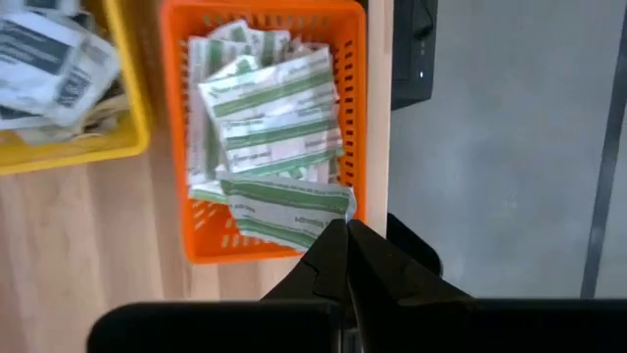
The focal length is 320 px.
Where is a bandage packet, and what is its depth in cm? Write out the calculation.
Position in the image: (40, 44)
Edges: (14, 108), (46, 19)
Span in pixels = sqrt((46 - 14)^2 + (108 - 19)^2) = 95 px
Actual span: about 5.3 cm
Depth = focal length * actual span / span in pixels = 320 * 5.3 / 95 = 17.9 cm
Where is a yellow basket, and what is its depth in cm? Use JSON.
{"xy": [127, 34], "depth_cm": 17.8}
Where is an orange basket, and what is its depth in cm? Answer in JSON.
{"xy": [327, 21], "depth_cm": 19.4}
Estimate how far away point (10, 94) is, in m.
0.17
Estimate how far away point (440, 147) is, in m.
1.11
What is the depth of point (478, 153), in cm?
114.8
